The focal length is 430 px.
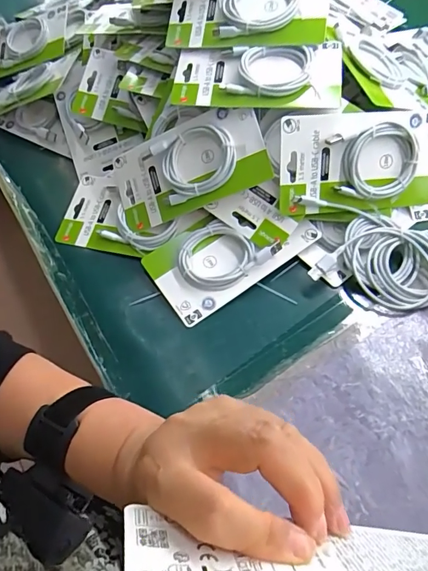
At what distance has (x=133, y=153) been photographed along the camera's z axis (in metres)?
0.506

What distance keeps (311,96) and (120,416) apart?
14.64 inches

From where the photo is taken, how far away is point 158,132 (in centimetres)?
50.0

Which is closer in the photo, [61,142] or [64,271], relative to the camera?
[64,271]

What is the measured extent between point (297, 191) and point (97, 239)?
23.7cm

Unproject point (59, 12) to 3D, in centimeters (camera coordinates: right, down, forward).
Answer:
(-25.3, -44.7, 68.4)

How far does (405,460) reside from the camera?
1.222ft

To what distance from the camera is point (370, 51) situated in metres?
0.507

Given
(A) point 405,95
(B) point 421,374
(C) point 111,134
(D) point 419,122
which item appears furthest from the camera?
(C) point 111,134

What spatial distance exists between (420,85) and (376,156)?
14.8 cm

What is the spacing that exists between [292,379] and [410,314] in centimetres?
14.0

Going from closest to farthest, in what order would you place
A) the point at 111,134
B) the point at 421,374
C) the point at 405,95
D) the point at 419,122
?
1. the point at 421,374
2. the point at 419,122
3. the point at 405,95
4. the point at 111,134

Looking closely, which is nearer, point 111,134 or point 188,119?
point 188,119

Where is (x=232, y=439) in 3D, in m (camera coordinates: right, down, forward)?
(0.008, 0.066, 0.191)

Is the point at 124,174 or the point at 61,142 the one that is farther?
the point at 61,142

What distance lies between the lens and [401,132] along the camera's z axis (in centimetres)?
44.9

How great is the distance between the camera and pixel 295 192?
18.10 inches

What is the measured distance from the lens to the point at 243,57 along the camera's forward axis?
462 mm

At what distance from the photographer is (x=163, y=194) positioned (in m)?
0.488

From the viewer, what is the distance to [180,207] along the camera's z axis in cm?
48.1

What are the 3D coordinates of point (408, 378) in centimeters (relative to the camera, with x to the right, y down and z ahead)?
(17.8, 8.5, 40.8)

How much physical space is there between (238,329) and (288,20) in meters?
0.337

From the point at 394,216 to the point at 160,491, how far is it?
16.28 inches
